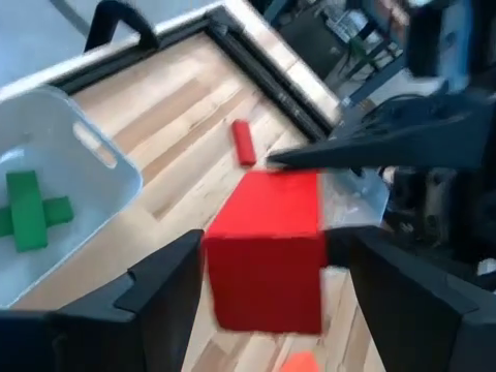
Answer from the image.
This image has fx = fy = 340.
<question>Robot: what's my move to the red block at pixel (265, 243) in my own frame, on all axes?</question>
<answer>left: 0.007 meters, up: 0.016 meters and back: 0.025 meters</answer>
<question>Tell me the sideways offset of the green block at pixel (26, 203) relative to the end effector.
1: right: 0.222 meters 2: left: 0.222 meters</question>
<answer>2</answer>
<question>Forward gap along the gripper's pointing direction between gripper tips and the white tray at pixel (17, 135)?
1: 0.120 meters 2: 0.239 meters 3: 0.060 meters 4: 0.030 meters</question>
<answer>2</answer>
<question>Is the white tray positioned to the left or right of the gripper in this frame?
1: left 2: right</question>
<answer>1</answer>
